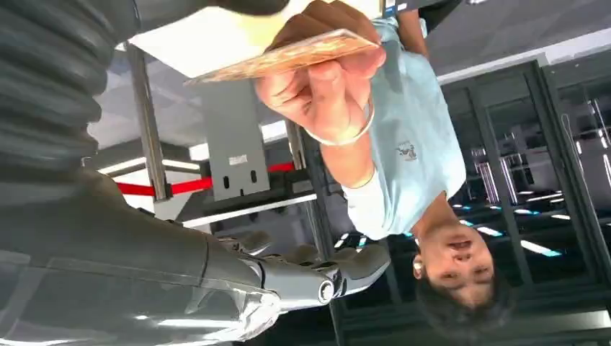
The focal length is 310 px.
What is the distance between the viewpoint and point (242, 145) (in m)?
1.155

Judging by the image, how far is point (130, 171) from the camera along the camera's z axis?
275.8 cm

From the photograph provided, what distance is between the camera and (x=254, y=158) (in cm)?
114.2

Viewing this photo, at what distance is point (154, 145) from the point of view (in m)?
1.433

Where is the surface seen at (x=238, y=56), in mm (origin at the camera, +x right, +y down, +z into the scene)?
(-140, -248, 648)

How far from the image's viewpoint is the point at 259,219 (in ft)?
11.784

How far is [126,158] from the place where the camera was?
2.803 meters

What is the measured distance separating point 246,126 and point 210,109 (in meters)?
0.161

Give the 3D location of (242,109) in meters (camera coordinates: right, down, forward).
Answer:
(-0.244, -0.254, 1.196)

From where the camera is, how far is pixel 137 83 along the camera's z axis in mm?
1456

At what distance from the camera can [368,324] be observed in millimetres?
3274

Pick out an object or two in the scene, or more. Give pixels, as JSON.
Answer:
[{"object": "card", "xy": [284, 57]}]
